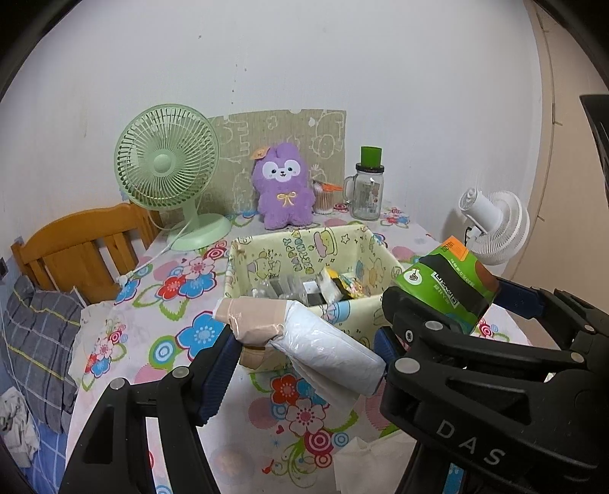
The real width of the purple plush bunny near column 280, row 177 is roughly 12.0 cm.
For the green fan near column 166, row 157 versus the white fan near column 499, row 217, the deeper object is the white fan.
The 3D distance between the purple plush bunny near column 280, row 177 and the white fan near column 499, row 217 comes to 72.4 cm.
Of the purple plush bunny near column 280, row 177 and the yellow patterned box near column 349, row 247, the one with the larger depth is the purple plush bunny.
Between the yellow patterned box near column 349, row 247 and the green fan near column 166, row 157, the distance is 35.5 cm.
